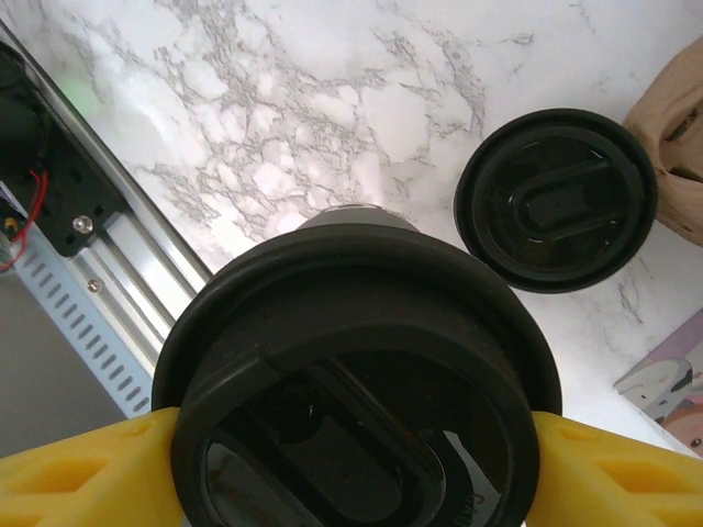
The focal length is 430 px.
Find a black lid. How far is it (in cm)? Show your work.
Position in the image: (555, 200)
Endpoints: (484, 141), (632, 256)
Size in pixels = sqrt((632 - 484)**2 + (256 - 141)**2) = 187 px
Actual size ~ 8.6 cm
Distance = focal length * actual size / size in pixels = 430 * 8.6 / 187 = 19.8 cm
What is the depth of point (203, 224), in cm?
33.3
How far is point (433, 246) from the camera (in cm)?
8.1
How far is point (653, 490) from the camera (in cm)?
6.9
